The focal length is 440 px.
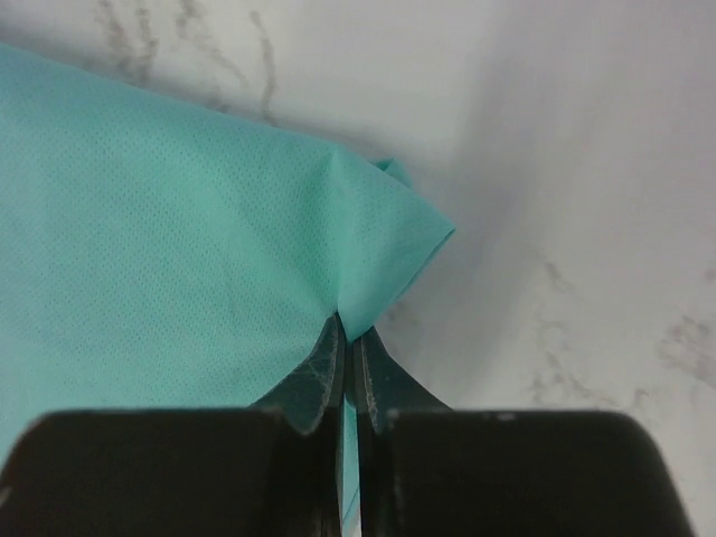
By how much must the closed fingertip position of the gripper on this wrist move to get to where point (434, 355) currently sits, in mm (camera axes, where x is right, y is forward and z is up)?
(31, 11, -11)

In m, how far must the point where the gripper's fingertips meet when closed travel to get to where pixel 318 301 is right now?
0.01

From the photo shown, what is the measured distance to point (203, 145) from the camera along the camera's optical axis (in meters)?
0.13

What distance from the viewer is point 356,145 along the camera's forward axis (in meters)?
0.14

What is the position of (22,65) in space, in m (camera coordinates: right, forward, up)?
(-0.101, 0.131, 0.062)

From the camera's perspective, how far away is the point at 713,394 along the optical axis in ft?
0.51

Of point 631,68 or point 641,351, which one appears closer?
point 631,68

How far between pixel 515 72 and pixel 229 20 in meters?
0.09

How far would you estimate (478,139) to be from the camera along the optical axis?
136mm

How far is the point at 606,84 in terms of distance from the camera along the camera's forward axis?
0.420ft

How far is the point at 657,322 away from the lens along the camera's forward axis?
15.0 centimetres

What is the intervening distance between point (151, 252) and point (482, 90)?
117mm

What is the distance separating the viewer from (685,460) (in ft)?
0.54

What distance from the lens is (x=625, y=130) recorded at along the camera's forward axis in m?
0.13

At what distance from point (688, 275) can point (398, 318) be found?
0.10 m

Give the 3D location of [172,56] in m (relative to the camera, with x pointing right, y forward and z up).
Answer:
(-0.057, 0.135, 0.066)

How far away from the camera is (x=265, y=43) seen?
132 millimetres

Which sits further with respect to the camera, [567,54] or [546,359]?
[546,359]

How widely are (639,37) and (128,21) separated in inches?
5.97

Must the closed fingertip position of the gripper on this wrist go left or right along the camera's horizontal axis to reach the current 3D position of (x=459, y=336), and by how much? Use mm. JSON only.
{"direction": "right", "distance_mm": 39}

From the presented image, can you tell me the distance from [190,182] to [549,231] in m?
0.12

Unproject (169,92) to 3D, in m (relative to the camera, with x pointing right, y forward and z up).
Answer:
(-0.060, 0.138, 0.057)

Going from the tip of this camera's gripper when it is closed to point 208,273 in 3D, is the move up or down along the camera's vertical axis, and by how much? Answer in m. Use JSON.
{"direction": "up", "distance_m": 0.019}

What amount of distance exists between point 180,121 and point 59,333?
3.45 inches
